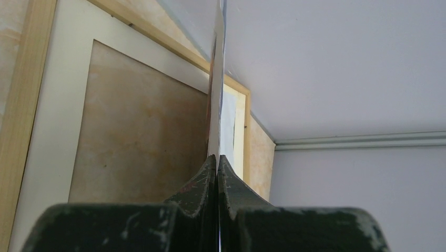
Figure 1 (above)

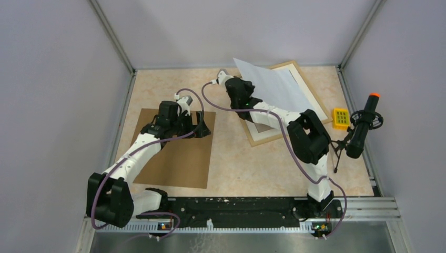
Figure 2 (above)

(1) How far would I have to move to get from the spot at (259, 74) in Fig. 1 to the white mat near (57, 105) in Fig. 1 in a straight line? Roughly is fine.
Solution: 36 cm.
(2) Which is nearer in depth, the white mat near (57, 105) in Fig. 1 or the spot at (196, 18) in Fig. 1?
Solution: The white mat near (57, 105) in Fig. 1.
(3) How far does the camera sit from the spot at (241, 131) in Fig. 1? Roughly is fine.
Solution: 51 cm.
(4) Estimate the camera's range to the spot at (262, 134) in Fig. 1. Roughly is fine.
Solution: 62 cm.
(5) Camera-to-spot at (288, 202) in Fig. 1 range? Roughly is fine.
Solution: 65 cm.
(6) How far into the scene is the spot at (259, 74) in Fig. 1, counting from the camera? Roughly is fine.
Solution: 48 cm.
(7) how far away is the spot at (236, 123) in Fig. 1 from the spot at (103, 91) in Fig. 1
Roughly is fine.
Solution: 29 cm.
